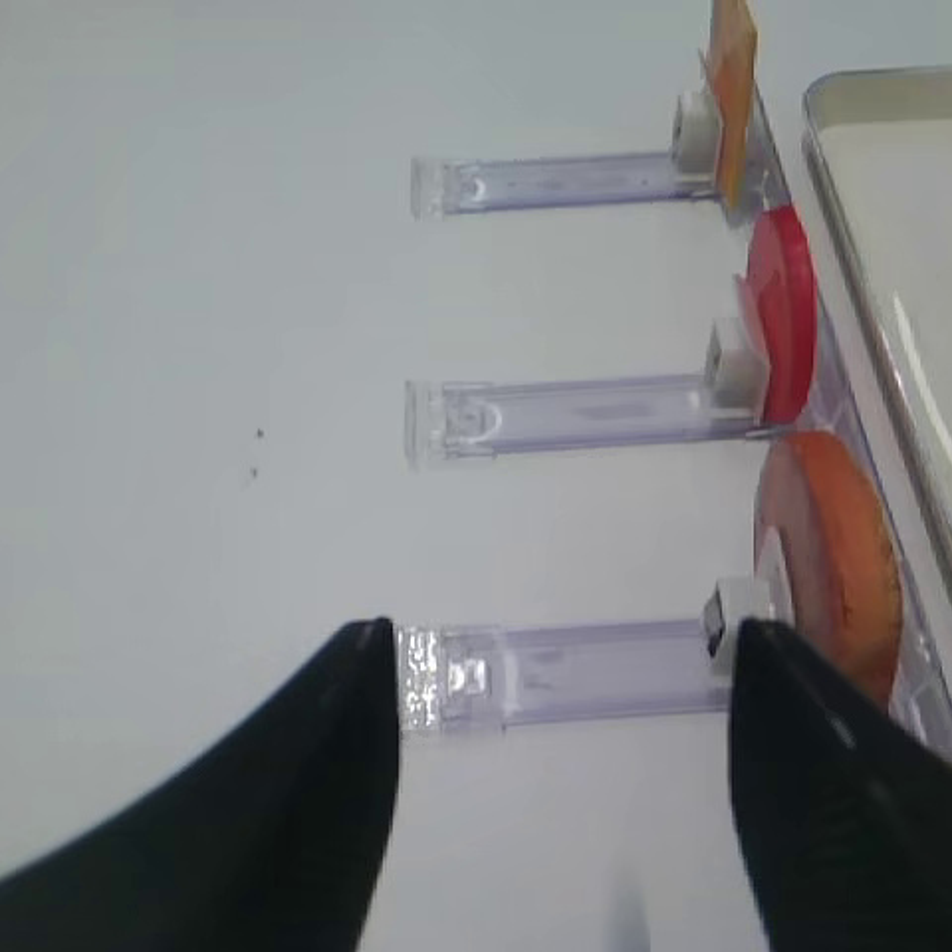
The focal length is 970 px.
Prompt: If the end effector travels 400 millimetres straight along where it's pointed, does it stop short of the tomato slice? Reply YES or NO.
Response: NO

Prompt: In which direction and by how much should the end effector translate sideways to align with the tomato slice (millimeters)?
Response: Right by 83 millimetres

